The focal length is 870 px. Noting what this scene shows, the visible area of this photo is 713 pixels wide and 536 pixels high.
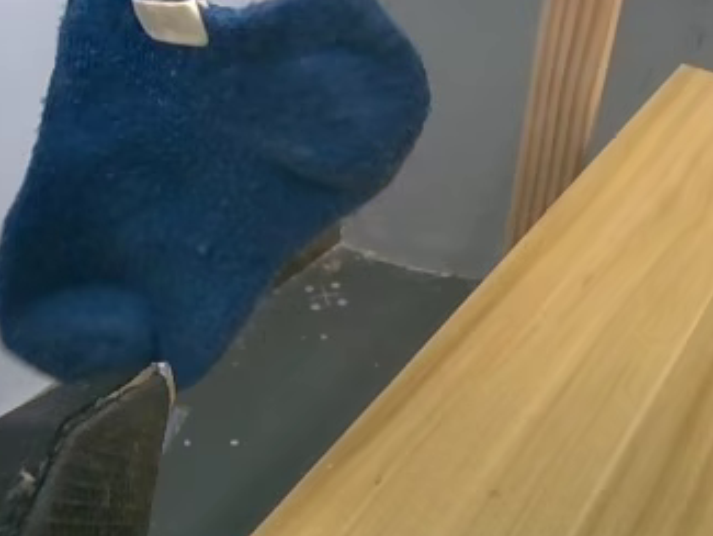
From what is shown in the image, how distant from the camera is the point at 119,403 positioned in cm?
8.7

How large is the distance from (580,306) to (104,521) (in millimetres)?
367

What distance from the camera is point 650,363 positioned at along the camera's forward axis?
0.390m

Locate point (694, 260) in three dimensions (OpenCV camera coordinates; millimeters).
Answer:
(180, -4, 451)

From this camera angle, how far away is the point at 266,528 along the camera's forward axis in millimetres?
329

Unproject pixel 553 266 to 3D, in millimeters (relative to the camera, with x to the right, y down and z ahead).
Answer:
(102, 0, 445)

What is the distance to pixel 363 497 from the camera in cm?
33.9

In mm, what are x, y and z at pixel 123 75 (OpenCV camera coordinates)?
(-52, -43, 199)

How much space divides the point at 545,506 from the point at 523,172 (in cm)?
27.5

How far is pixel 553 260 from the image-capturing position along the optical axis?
0.450m

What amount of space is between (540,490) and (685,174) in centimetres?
26.4

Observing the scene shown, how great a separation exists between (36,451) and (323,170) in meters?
0.148

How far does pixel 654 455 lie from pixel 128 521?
11.99 inches

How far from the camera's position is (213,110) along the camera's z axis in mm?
205

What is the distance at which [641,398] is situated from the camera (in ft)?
1.224

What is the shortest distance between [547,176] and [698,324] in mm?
167

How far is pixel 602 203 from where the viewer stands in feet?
1.617

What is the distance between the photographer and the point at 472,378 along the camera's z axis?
1.266 feet
